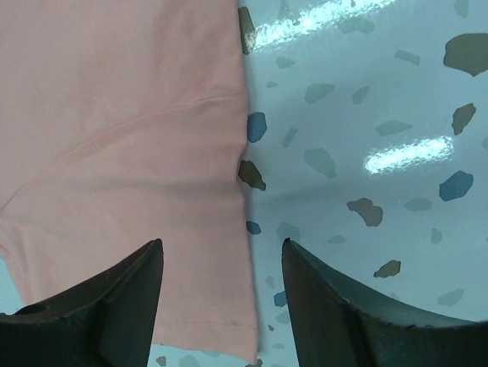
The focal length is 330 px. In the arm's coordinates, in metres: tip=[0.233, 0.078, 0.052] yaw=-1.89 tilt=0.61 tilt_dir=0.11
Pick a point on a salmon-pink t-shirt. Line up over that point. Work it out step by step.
Salmon-pink t-shirt: at (96, 120)
Going straight down, the gripper lands at: (244, 215)
Gap right in the picture ≈ -0.089 m
Gap up in the picture ≈ 0.052 m
Picture right, in the arm's axes = (cos(yaw), sin(yaw)) = (cos(-1.89), sin(-1.89)) = (-0.314, -0.949)
Picture up, in the arm's axes = (-sin(yaw), cos(yaw)) = (0.949, -0.314)
Move = gap right · picture right + gap up · picture up = -0.089 · (-0.314, -0.949) + 0.052 · (0.949, -0.314) = (0.077, 0.068) m
Goal = tip + move = (0.233, 0.078) + (0.077, 0.068) = (0.310, 0.146) m
Distance to move = √(0.077² + 0.068²) = 0.103 m
Lined up before the move (within 0.02 m)? 0.103 ≥ 0.02, so no
